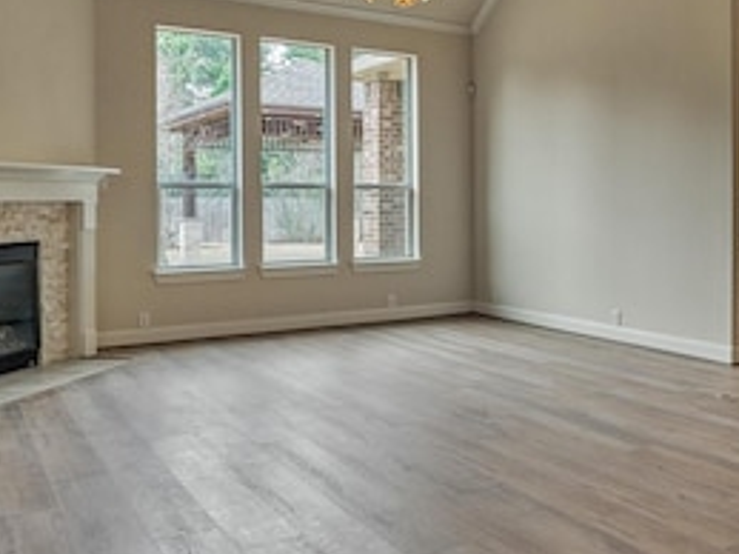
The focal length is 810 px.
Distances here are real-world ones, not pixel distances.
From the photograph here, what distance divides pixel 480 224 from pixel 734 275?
3360mm

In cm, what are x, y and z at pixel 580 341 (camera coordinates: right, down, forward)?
(182, 53, 675)

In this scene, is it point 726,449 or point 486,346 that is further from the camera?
point 486,346

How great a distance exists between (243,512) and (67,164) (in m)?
4.03

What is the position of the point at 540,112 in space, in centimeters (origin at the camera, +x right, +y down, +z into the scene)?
(165, -157, 742)

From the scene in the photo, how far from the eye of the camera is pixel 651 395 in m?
4.87

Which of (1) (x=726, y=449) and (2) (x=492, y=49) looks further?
(2) (x=492, y=49)

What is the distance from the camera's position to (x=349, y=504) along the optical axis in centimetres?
341

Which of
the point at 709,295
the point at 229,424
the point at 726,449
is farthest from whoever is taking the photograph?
the point at 709,295

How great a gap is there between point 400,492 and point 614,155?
4061 millimetres

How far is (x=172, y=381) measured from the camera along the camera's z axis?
5.80 m

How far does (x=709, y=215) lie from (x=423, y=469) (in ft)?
10.6

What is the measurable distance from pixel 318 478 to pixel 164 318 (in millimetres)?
3903

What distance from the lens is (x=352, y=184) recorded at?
26.3 feet

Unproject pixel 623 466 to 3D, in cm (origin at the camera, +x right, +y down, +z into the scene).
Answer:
(118, 86, 366)

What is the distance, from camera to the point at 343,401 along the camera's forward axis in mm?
5058

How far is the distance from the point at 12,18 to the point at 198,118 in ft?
5.88

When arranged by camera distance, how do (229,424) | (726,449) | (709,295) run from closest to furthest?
(726,449) < (229,424) < (709,295)

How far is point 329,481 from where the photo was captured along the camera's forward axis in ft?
12.1

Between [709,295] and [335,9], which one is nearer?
[709,295]

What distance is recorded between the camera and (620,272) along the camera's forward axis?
21.5 ft

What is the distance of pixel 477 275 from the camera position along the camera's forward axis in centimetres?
861

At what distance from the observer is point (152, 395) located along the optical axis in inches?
213
